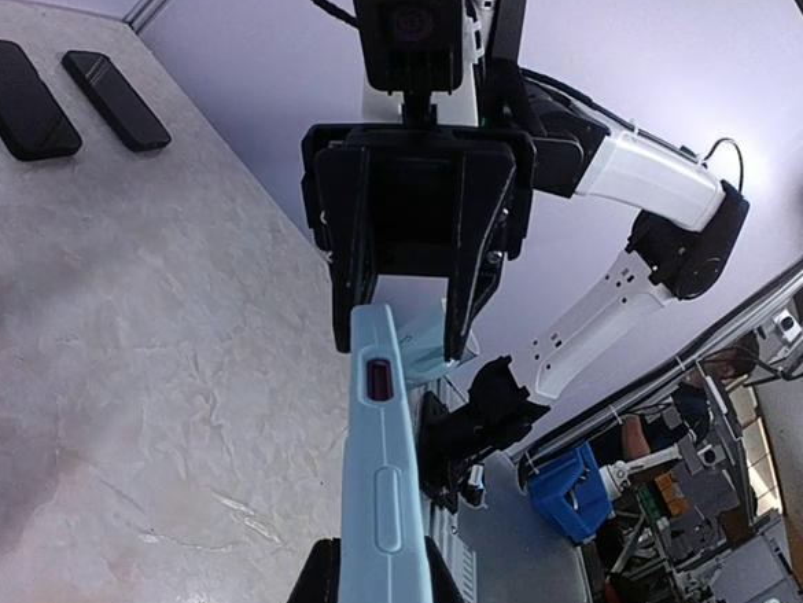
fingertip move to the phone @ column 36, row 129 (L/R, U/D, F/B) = left by 26.1 centimetres, up by 8.7 centimetres, forward by 27.7 centimetres
